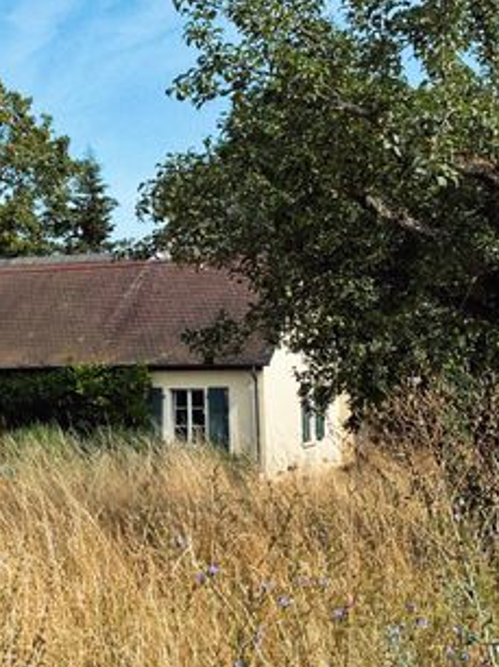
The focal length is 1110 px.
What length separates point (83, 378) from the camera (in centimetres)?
2376

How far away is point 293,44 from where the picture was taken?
6.88 meters

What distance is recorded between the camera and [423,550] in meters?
5.15

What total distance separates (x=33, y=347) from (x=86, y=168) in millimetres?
20399

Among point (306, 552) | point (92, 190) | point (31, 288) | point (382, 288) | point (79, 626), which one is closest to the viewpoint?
point (79, 626)

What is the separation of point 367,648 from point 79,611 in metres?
1.24

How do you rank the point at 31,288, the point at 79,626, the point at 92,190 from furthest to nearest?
the point at 92,190
the point at 31,288
the point at 79,626

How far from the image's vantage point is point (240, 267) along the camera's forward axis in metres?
8.20

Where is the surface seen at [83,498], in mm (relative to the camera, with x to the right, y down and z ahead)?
(-1163, 1150, 7830)

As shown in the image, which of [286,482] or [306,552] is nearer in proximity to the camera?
[306,552]

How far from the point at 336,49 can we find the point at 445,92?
103 centimetres

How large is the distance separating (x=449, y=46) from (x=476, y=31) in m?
0.93

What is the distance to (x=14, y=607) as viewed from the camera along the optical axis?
4.01 meters

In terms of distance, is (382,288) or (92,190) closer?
(382,288)

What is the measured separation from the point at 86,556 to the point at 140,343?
19384 millimetres

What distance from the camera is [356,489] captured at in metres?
7.10

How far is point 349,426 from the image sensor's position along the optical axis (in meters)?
8.24

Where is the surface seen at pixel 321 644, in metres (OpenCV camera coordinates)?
(0.24, 1.03, 3.79)

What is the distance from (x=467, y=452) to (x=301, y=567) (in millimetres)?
1164

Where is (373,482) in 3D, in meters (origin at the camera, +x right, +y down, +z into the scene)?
(0.76, 0.91, 6.99)

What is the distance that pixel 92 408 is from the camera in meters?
23.6

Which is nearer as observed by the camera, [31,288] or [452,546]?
[452,546]

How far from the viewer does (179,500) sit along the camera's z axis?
7.43m
